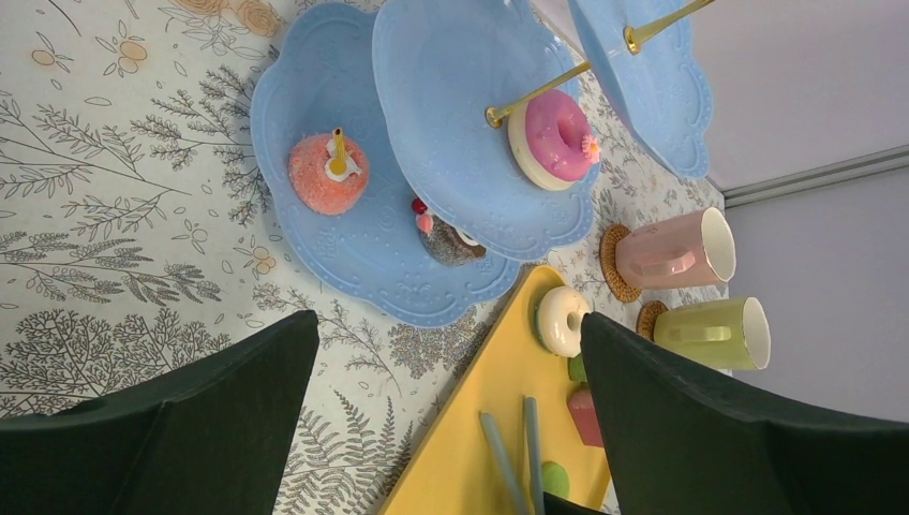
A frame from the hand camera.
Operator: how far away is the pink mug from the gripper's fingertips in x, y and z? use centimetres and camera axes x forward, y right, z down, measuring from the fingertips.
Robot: (33.0, 23.2, -2.7)
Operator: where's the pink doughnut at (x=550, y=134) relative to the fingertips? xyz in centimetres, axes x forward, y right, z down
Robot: (14.4, 6.2, -10.0)
